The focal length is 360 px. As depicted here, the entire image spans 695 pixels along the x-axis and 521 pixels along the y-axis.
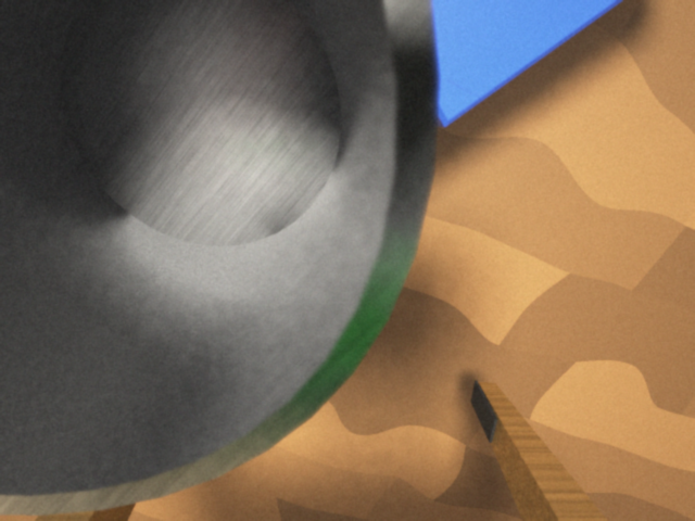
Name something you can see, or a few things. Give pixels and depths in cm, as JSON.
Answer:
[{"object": "mug", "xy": [197, 229], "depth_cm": 10.1}]

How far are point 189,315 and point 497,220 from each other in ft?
0.29

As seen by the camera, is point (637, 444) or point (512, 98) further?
point (637, 444)

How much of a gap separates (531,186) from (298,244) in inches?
2.87

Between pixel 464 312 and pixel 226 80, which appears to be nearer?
pixel 226 80

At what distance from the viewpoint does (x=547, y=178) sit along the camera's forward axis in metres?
0.11

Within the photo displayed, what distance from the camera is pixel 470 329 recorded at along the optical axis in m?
0.12

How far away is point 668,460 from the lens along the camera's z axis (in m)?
0.16

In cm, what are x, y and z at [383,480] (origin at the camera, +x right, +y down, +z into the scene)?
(1.5, 9.1, 15.1)

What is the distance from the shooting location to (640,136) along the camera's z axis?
103mm

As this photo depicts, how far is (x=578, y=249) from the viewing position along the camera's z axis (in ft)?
0.38

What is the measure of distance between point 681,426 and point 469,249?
0.423 feet

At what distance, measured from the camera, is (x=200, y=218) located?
10.0cm

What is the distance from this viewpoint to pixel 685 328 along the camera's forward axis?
13.1cm

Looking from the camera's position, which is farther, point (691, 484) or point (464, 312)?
point (691, 484)

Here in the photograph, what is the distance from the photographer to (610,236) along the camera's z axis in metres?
0.12

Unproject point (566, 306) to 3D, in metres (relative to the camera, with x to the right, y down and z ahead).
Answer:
(0.074, 0.016, 0.124)

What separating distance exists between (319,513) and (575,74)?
0.18m
